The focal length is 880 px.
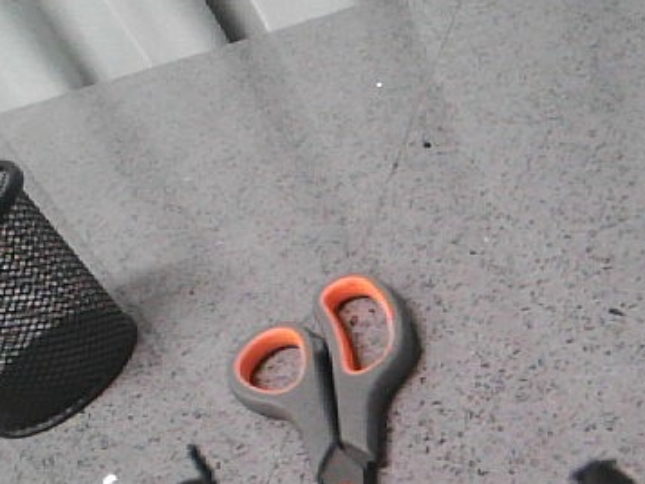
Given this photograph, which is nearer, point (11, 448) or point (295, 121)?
point (11, 448)

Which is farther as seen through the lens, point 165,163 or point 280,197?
point 165,163

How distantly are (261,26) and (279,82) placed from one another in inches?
4.93

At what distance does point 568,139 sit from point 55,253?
243 mm

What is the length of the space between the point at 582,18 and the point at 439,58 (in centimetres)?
8.9

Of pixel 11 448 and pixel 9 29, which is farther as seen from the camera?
pixel 9 29

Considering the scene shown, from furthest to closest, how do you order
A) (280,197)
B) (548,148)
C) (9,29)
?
1. (9,29)
2. (280,197)
3. (548,148)

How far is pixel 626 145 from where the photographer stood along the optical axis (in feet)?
1.266

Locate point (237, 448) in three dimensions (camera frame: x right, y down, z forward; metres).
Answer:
(-0.033, 0.081, 0.346)

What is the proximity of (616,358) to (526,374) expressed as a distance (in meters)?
0.032

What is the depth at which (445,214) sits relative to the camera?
1.343ft

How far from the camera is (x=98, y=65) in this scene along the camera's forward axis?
0.813 meters

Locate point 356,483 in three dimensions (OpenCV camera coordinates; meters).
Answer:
(0.011, 0.081, 0.293)

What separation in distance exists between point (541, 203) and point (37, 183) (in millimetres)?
421

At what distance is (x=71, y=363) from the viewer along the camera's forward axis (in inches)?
16.51

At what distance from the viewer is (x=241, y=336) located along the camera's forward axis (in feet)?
1.327

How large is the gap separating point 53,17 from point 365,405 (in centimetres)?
59.8

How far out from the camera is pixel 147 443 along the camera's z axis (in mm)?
374

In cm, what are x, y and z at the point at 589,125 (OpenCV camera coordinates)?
(12.6, -5.5, 41.1)

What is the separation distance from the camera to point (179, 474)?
1.147 feet

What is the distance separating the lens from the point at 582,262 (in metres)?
0.338

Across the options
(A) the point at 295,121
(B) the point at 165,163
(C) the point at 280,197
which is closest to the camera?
(C) the point at 280,197

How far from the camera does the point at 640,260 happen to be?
0.324 meters
